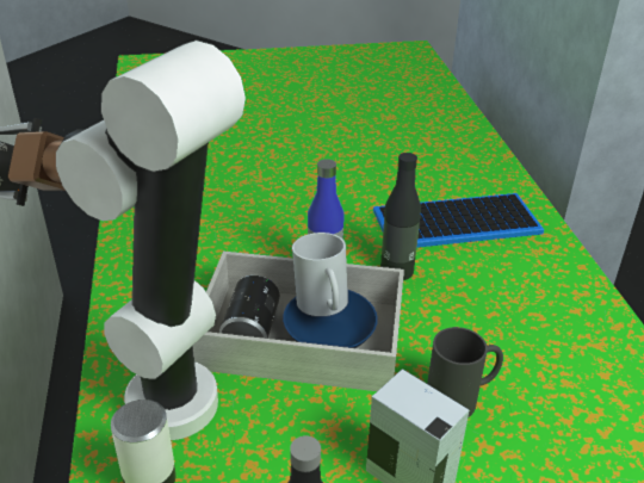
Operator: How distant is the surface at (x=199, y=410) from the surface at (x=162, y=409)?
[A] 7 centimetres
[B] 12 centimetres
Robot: B
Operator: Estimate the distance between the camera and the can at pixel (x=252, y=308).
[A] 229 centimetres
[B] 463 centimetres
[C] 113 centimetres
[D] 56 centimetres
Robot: C
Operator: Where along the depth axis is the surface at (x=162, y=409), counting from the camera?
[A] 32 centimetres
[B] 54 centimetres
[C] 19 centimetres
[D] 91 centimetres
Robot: D
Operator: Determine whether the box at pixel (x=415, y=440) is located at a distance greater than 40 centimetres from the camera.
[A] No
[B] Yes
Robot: B
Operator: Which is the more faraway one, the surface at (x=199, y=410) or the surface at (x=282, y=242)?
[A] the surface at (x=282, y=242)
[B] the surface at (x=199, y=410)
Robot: A
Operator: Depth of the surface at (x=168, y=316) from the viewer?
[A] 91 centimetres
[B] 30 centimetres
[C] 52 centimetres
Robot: A
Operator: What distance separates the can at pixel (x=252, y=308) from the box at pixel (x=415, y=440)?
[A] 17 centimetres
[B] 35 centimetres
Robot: B
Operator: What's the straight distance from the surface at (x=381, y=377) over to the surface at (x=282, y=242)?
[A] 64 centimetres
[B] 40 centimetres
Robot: B
